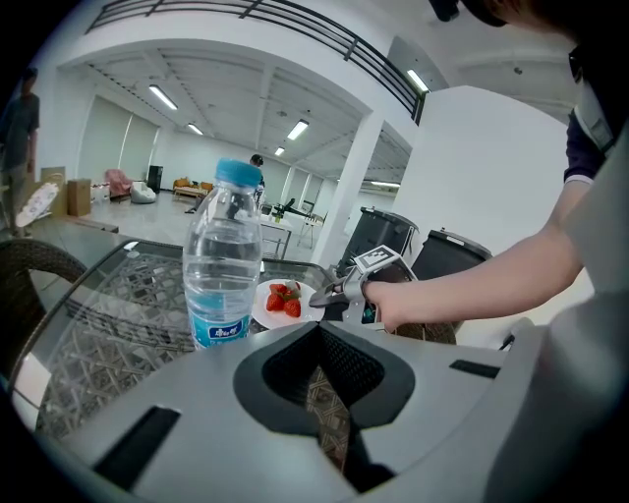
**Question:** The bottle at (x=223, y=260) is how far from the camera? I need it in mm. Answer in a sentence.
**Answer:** The bottle at (x=223, y=260) lies at roughly 88 millimetres from the camera.

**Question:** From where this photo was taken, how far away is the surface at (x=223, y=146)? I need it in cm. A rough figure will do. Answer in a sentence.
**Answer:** Looking through the camera, the surface at (x=223, y=146) is about 401 centimetres away.

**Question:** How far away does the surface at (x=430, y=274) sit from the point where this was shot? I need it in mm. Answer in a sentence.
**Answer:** The surface at (x=430, y=274) is at a depth of 898 millimetres.

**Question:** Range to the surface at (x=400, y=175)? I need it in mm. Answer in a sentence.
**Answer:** The camera is separated from the surface at (x=400, y=175) by 3347 millimetres.

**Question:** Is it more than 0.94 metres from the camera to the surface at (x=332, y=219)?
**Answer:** yes

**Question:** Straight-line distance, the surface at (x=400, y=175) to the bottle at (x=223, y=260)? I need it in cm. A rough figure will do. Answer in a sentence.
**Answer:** The vector from the surface at (x=400, y=175) to the bottle at (x=223, y=260) has a length of 445 centimetres.

